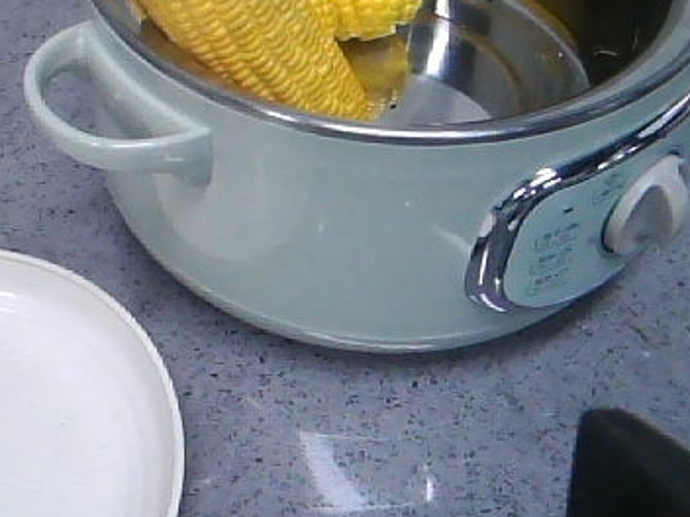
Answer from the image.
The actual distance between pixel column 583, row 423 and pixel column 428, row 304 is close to 8.9 in.
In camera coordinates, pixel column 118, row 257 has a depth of 16.7 in.
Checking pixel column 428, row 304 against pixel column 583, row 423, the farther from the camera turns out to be pixel column 428, row 304.
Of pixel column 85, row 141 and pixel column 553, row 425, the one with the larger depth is pixel column 553, row 425.
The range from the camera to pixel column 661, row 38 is 13.1 in.
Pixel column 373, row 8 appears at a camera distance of 16.4 in.
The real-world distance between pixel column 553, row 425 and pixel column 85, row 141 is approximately 8.3 in.
